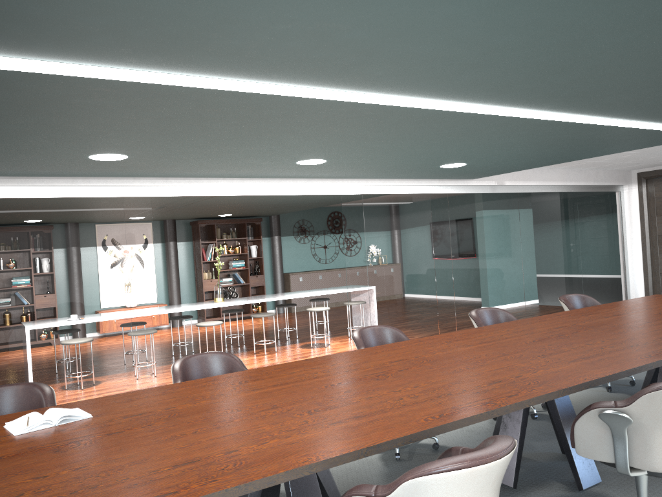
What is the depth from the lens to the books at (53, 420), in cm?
229.1
